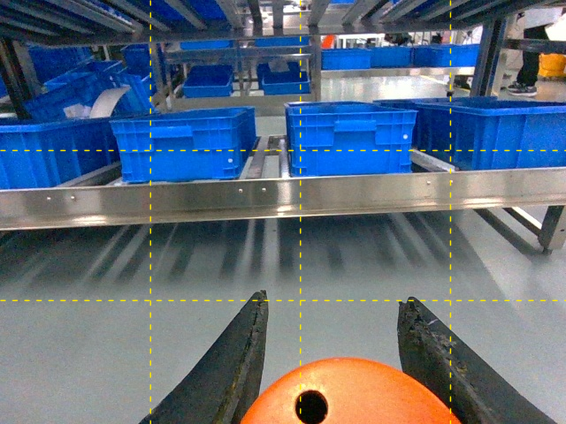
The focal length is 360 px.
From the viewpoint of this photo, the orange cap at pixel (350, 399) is 2.5 inches away.
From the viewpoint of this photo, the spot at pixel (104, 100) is 48.6 inches away.
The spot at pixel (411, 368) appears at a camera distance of 3.1 inches.
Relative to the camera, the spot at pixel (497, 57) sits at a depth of 57.8 inches.
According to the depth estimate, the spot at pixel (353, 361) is 2.7 inches from the camera.
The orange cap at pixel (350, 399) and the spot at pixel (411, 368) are 0.9 inches apart.
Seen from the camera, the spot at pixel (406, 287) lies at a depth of 41.0 inches.
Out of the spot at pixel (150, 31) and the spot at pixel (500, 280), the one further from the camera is the spot at pixel (150, 31).
